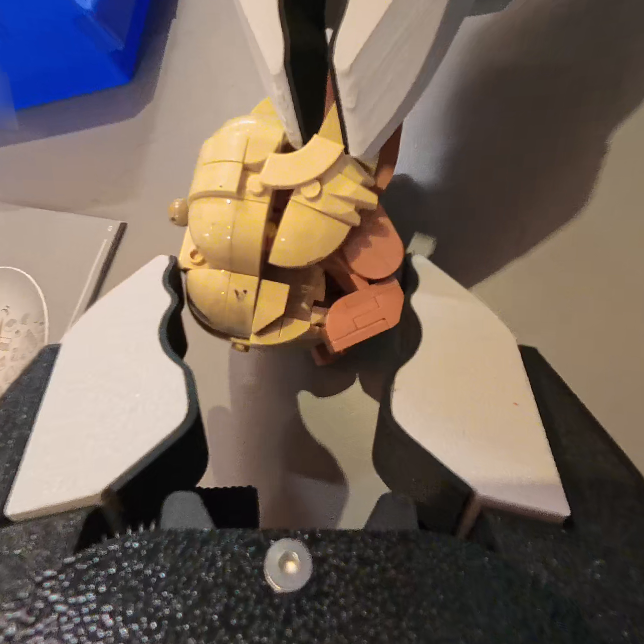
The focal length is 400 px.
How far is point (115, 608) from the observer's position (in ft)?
0.152

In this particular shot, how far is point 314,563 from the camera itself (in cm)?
5.2

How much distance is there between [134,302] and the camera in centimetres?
9.7

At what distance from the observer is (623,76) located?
158mm

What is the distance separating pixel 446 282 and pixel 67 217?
0.718ft

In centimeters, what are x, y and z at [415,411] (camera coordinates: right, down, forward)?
(1.6, 1.6, 7.6)

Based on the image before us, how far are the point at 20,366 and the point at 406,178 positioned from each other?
0.702ft

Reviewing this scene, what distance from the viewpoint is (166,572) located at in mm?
50

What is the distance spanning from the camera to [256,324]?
0.362ft

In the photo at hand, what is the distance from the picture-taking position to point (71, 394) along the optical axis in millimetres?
74

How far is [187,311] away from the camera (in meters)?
0.185

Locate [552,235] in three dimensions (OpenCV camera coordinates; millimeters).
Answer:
(83, -32, 151)

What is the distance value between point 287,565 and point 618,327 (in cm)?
13.5

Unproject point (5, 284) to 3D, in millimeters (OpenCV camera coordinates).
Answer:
(-186, -23, 221)

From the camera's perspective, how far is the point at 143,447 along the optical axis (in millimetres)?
67
